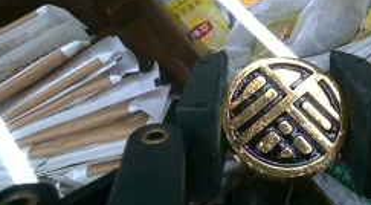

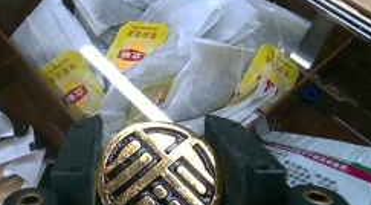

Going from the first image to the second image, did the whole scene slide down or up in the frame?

down

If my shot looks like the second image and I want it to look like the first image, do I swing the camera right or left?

left

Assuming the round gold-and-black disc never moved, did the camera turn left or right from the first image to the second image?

right

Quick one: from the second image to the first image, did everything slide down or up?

up

